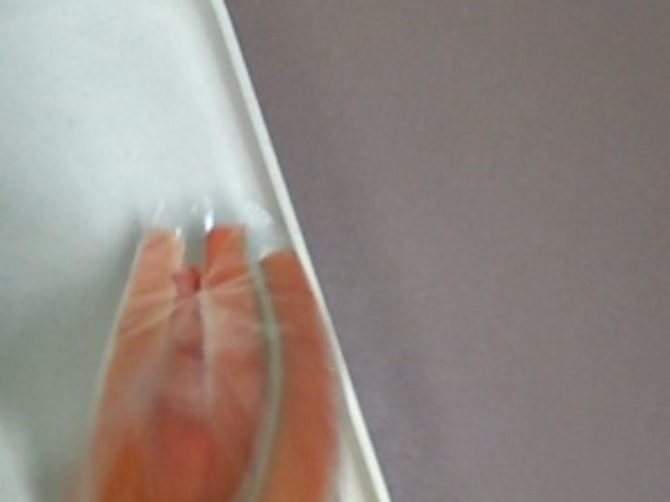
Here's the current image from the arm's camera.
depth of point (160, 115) 25 centimeters
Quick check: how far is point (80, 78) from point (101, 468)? 14 centimeters
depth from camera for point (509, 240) 27 centimeters
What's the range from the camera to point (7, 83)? 24 centimeters
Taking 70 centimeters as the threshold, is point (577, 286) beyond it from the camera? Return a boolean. false
